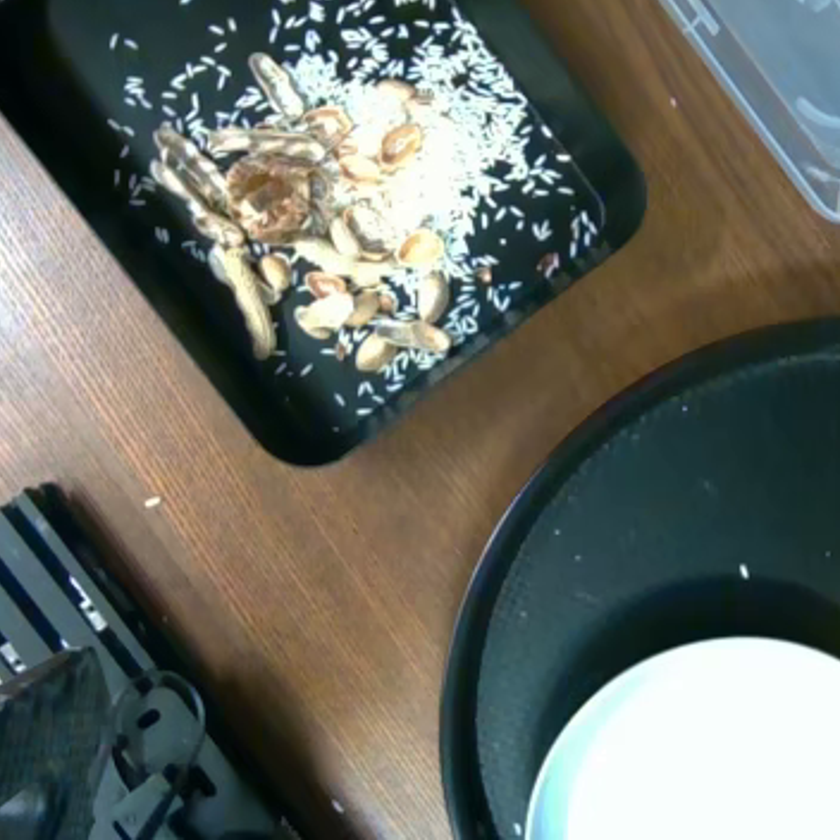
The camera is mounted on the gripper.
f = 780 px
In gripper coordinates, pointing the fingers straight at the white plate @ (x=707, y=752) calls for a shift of 99 millimeters right and 227 millimeters down.
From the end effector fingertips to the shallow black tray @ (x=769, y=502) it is 289 millimeters.
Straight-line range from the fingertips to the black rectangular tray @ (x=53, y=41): 369 millimeters.
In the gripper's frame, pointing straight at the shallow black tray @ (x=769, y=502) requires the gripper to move down.
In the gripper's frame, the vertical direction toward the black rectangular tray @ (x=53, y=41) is up.
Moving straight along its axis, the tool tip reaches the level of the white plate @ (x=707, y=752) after 182 millimeters.
